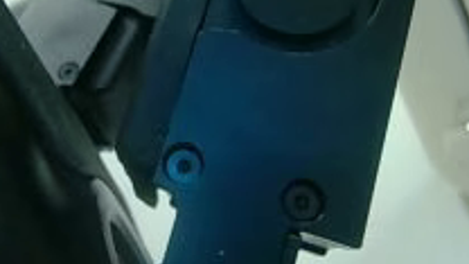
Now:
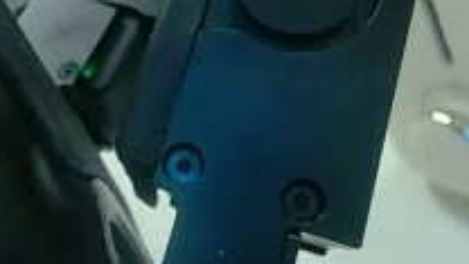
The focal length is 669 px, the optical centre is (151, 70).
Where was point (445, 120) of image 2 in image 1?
out of view
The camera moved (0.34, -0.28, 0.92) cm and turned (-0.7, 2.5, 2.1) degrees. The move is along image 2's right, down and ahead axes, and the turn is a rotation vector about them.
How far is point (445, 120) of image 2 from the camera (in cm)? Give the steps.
Match in image 1: out of view, so can't triangulate
Depth: about 20.5 cm
